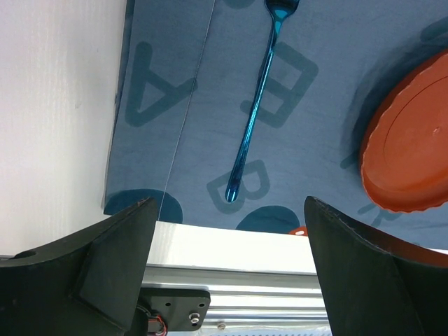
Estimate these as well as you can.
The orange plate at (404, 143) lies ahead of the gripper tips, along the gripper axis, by 10.3 centimeters.
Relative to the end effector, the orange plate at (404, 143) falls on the right.
